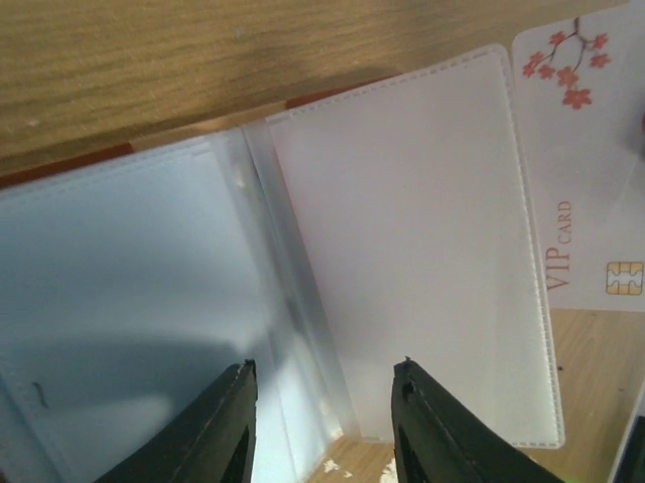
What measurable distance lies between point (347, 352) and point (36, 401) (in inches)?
2.95

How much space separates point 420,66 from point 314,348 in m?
0.116

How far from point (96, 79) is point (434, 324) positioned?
9.9cm

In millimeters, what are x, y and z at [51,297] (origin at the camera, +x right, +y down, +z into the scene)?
(-55, 10, 79)

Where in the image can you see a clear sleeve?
(403, 252)

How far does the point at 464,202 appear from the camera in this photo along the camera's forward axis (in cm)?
9.2

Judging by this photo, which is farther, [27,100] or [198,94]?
[198,94]

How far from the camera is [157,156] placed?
0.301ft

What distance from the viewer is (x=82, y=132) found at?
8.3 cm

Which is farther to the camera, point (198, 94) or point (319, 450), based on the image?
point (319, 450)

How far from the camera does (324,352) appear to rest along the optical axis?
0.389ft

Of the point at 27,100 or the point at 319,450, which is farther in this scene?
the point at 319,450

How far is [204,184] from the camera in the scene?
9.8cm

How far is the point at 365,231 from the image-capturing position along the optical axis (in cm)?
10.3

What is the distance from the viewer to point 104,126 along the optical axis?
3.36 inches

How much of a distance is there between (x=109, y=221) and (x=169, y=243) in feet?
0.045

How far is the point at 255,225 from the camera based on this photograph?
10.7 centimetres

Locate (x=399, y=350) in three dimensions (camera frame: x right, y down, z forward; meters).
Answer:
(0.022, 0.029, 0.109)
